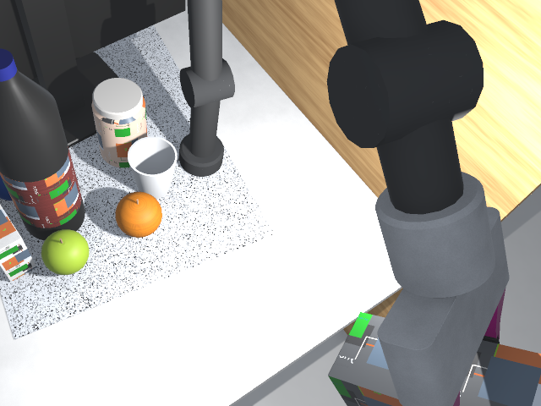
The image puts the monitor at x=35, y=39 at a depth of 28.3 inches.
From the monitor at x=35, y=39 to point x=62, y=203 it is 9.1 inches.
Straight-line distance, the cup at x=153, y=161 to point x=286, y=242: 9.5 inches.
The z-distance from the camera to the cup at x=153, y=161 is 32.5 inches.
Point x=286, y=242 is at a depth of 32.4 inches.
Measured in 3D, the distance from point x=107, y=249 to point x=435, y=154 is 23.1 inches.
